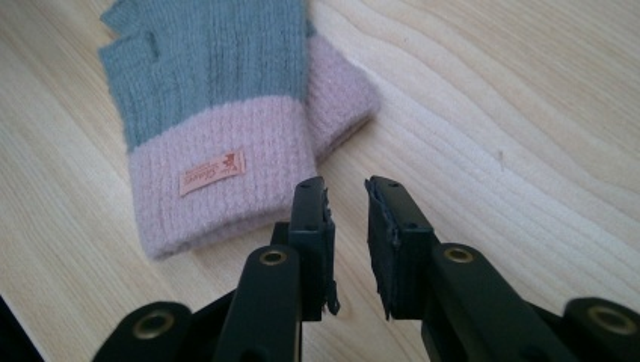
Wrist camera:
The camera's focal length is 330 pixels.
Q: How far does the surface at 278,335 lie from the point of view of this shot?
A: Roughly 51 millimeters.
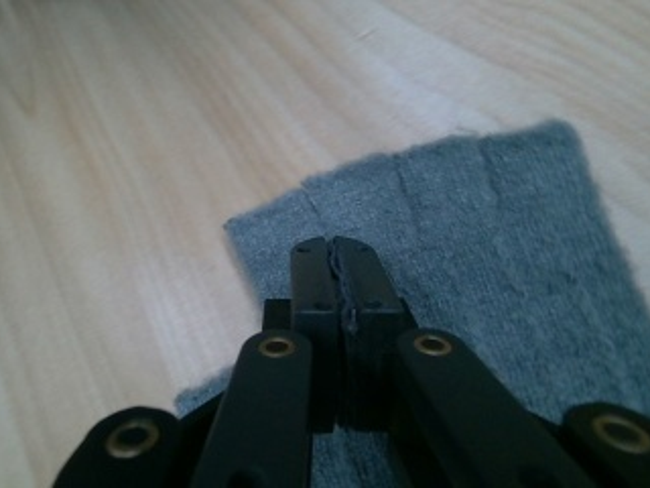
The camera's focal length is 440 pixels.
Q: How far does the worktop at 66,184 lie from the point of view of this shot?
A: Roughly 137 millimeters.
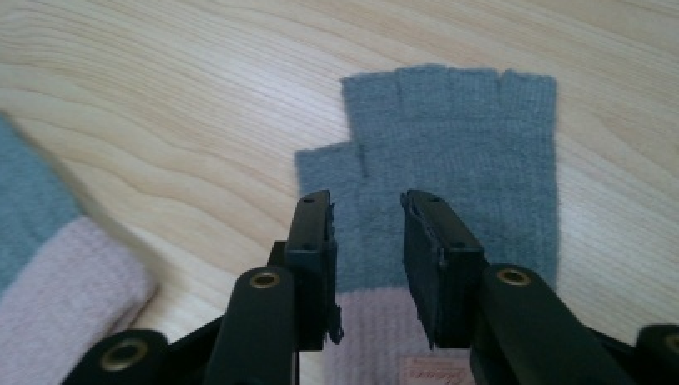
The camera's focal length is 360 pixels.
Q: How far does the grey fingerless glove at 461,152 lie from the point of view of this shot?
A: Roughly 163 millimeters.
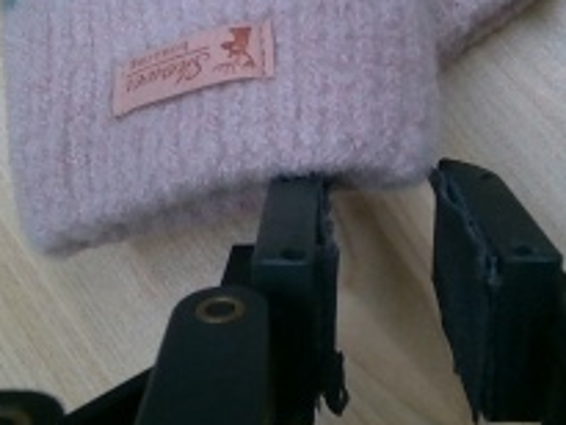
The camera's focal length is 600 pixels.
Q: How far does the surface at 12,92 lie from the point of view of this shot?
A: Roughly 121 millimeters.
